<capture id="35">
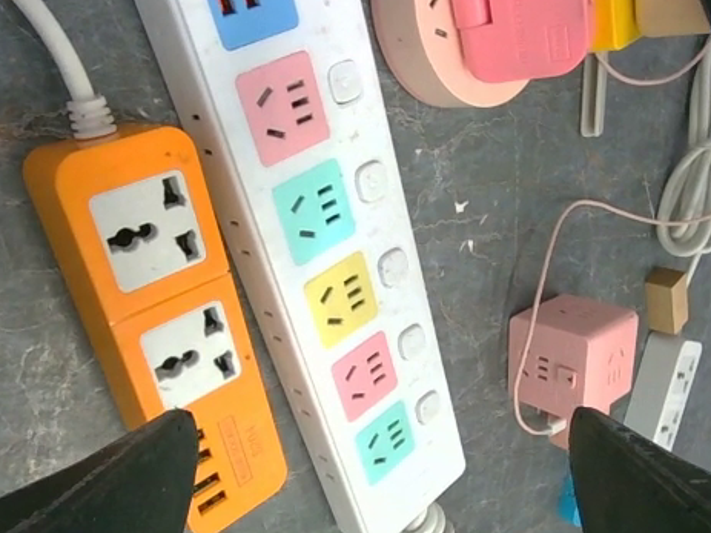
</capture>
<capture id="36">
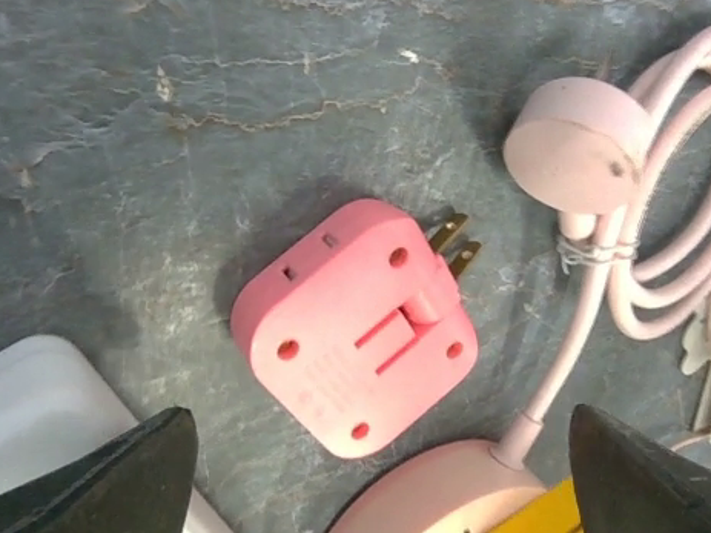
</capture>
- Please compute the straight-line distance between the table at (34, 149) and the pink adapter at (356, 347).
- 8.6 centimetres.
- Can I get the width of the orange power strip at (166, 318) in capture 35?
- 5.5 centimetres.
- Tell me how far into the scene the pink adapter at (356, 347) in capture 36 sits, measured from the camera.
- 17.5 centimetres.
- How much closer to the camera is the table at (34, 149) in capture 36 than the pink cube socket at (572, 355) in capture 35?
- 27.3 centimetres.
